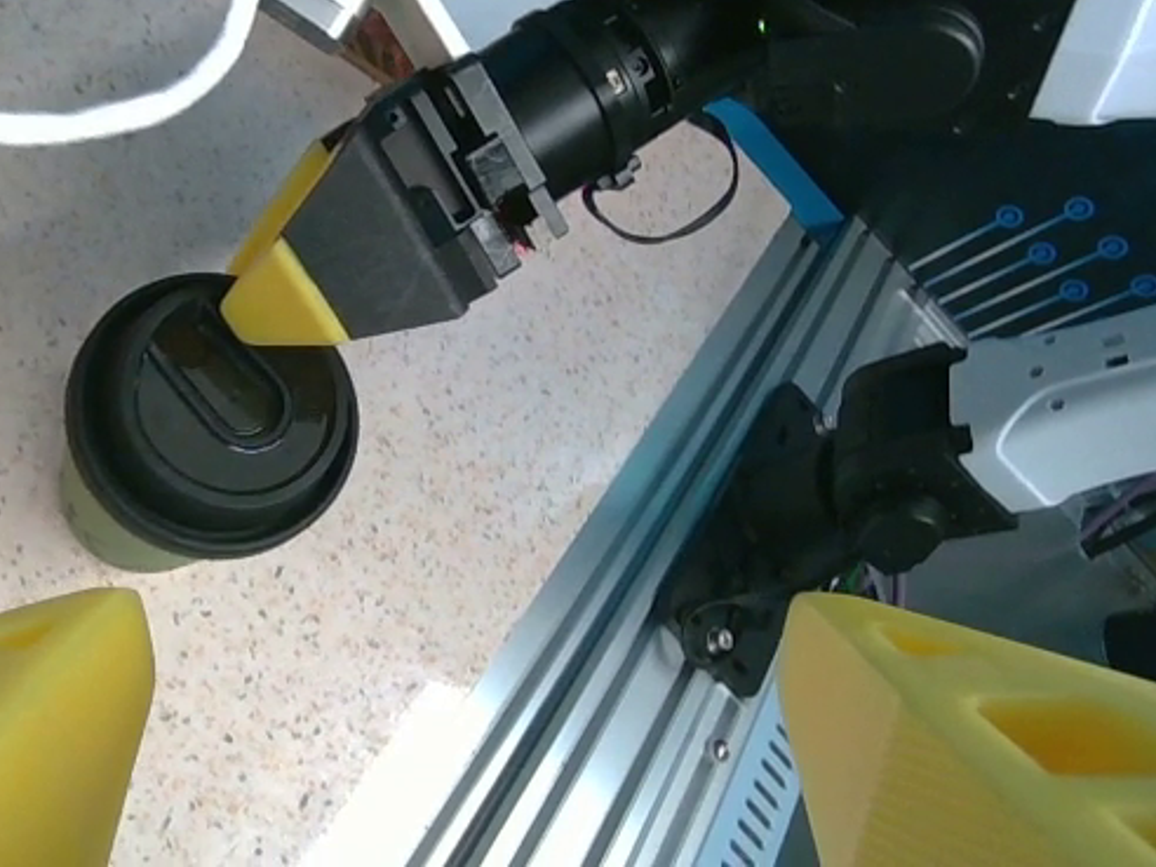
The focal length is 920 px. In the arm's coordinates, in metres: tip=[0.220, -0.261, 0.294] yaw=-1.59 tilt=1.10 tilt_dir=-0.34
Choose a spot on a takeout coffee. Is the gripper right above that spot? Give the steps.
Takeout coffee: pixel (205, 433)
Where the gripper would land: (33, 774)
Error right in the image ≈ 0.010 m
Error up in the image ≈ 0.082 m
Image right, in the arm's axes = (cos(yaw), sin(yaw)) = (cos(-1.59), sin(-1.59)) = (-0.019, -1.000)
Image up, in the arm's axes = (-sin(yaw), cos(yaw)) = (1.000, -0.019)
Move = error right × image right + error up × image up = 0.010 × (-0.019, -1.000) + 0.082 × (1.000, -0.019) = (0.082, -0.012) m
New position = tip + move = (0.220, -0.261) + (0.082, -0.012) = (0.302, -0.273) m
Distance to move = √(0.082² + (-0.012)²) = 0.083 m
Lined up (within 0.02 m)? 0.083 ≥ 0.02, so no
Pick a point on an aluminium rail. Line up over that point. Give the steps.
Aluminium rail: pixel (687, 515)
Where the gripper would land: (33, 774)
Error right in the image ≈ 0.307 m
Error up in the image ≈ 0.139 m
Image right, in the arm's axes = (cos(yaw), sin(yaw)) = (cos(-1.59), sin(-1.59)) = (-0.019, -1.000)
Image up, in the arm's axes = (-sin(yaw), cos(yaw)) = (1.000, -0.019)
Move = error right × image right + error up × image up = 0.307 × (-0.019, -1.000) + 0.139 × (1.000, -0.019) = (0.133, -0.310) m
New position = tip + move = (0.220, -0.261) + (0.133, -0.310) = (0.353, -0.571) m
Distance to move = √(0.133² + (-0.310)²) = 0.337 m
Lined up to begin with (within 0.02 m)? 0.337 ≥ 0.02, so no
